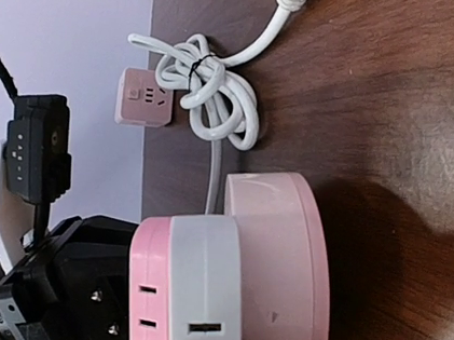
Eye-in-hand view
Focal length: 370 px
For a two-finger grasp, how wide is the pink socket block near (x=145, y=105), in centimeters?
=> Around 6.3 cm, I'd say.
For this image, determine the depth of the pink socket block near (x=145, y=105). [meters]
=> Somewhere near 0.405 m.
